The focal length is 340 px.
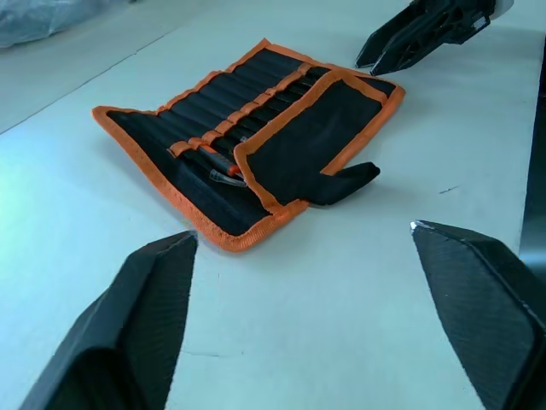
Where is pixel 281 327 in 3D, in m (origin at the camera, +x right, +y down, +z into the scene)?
(0.004, 0.057, 0.156)

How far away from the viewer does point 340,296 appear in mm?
167

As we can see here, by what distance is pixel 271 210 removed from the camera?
201mm

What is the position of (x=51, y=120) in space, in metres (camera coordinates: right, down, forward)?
(-0.173, -0.066, 0.263)

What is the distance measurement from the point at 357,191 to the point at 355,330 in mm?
89

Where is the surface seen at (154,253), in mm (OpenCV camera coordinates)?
(-27, 11, 76)

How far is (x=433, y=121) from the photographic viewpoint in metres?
0.255

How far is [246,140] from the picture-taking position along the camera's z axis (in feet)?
0.799

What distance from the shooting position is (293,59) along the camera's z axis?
31.0cm

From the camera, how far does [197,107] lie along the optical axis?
0.275m

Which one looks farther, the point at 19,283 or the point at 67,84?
the point at 67,84

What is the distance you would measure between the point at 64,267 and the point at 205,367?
3.73 inches

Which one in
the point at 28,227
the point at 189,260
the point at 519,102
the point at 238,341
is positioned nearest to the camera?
the point at 189,260

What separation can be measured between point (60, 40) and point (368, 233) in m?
0.383

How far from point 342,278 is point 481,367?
103mm

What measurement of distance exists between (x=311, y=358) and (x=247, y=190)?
0.348 feet

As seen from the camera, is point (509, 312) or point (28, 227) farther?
point (28, 227)

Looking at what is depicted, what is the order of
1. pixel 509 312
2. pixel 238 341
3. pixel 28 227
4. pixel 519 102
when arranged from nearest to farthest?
pixel 509 312 < pixel 238 341 < pixel 28 227 < pixel 519 102

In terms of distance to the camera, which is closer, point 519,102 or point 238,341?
point 238,341

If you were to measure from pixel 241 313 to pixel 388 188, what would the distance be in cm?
12.0

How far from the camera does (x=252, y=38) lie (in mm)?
345

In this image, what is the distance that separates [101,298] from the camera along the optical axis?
6.6cm

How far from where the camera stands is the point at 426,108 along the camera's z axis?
0.868ft
